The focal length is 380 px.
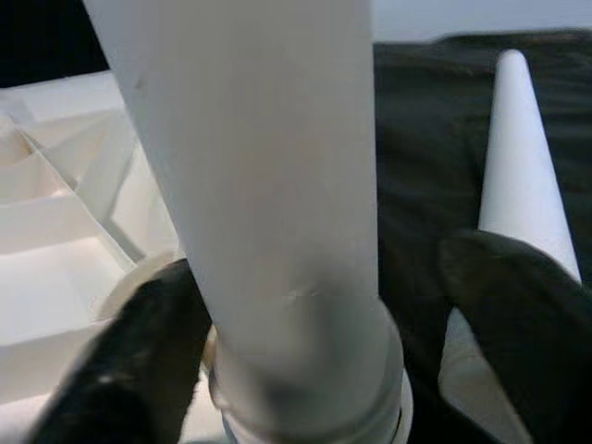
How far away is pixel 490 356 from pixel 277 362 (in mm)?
45

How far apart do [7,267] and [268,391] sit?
220mm

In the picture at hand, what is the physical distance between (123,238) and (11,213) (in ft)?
0.249

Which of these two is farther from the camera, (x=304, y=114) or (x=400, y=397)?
(x=400, y=397)

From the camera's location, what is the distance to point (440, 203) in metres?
0.259

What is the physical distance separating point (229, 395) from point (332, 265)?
0.046 metres

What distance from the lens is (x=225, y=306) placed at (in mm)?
70

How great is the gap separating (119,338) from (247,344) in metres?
0.023

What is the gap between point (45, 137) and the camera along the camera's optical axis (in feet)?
1.315

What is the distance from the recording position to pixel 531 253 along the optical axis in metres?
0.073

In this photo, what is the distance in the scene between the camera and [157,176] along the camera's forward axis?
62 mm

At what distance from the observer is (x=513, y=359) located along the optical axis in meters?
0.071

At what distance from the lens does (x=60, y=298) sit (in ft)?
0.653

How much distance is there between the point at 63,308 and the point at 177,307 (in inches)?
6.11

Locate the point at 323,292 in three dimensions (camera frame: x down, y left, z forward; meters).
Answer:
(0.013, -0.005, 0.066)

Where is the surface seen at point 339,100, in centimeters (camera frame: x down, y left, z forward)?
(-1.6, -0.6, 5.2)

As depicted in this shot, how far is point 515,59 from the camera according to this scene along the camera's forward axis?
0.387m

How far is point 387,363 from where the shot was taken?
0.085m

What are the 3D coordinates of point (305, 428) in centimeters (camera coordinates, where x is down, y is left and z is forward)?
(4.5, -0.2, 8.0)

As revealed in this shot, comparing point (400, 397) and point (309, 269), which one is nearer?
point (309, 269)
